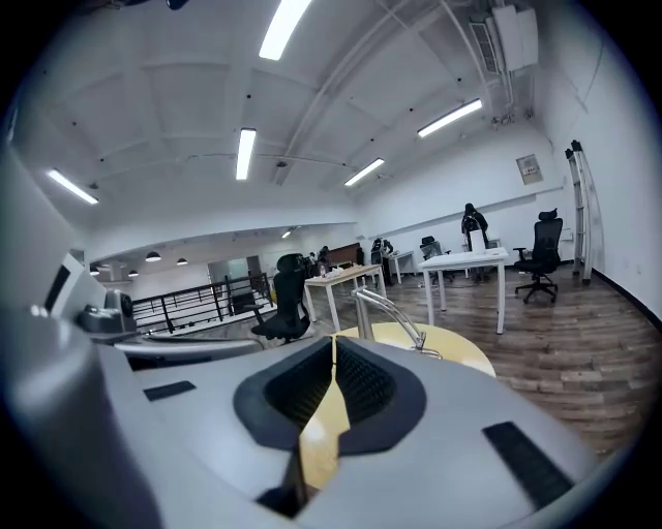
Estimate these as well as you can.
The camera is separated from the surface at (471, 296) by 7ft.
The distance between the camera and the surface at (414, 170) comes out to 12ft.
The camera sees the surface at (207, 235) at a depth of 10ft.
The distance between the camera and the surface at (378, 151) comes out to 11ft.
